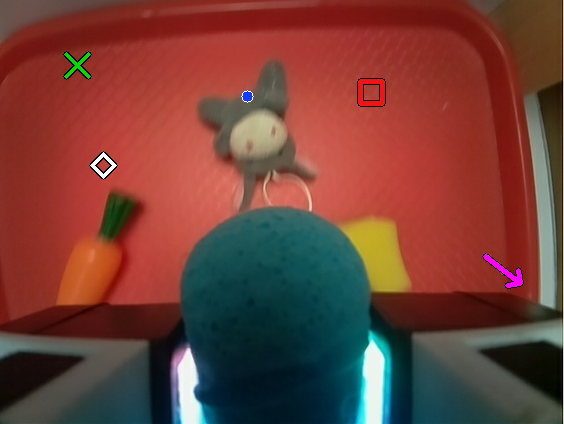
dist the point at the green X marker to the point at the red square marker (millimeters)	212
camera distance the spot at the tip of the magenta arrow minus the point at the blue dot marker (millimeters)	31
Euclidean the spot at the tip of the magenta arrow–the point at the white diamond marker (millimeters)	319
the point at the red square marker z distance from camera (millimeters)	207
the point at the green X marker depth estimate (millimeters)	193
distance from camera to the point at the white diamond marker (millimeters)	195
